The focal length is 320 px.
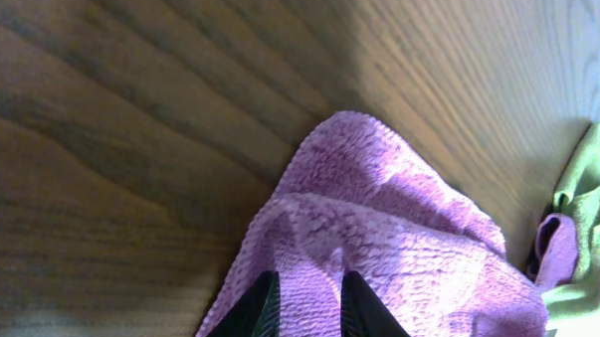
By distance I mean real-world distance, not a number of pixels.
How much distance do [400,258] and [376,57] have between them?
8.7cm

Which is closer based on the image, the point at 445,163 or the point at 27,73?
the point at 27,73

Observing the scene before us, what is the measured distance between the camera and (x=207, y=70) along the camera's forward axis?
0.085 m

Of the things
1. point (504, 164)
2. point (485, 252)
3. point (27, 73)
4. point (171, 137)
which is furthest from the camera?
point (504, 164)

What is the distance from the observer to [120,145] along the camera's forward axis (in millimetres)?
77

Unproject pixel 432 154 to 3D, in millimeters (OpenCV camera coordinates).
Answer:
(72, -8, 173)

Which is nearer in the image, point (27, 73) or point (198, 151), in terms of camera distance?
point (27, 73)

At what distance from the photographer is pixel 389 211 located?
0.501 feet

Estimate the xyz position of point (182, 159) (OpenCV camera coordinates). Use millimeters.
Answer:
(-31, -2, 87)

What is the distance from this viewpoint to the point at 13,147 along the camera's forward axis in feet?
0.212

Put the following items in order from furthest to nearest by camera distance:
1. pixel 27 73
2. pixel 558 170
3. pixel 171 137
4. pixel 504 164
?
pixel 558 170
pixel 504 164
pixel 171 137
pixel 27 73

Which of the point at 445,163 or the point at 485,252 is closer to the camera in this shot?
the point at 445,163

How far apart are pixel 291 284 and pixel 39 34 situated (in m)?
0.095

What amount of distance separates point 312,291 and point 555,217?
1.323 ft

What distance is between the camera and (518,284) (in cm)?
23.9

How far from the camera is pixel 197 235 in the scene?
3.76 inches

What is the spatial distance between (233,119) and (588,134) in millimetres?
527

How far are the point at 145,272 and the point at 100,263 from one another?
1.2cm

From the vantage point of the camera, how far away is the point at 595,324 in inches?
15.15

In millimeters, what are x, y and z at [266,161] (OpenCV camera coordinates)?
(-11, -2, 104)

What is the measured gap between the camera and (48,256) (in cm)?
7.3

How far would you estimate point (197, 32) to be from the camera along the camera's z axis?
81mm

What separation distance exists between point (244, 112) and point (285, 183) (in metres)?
0.028
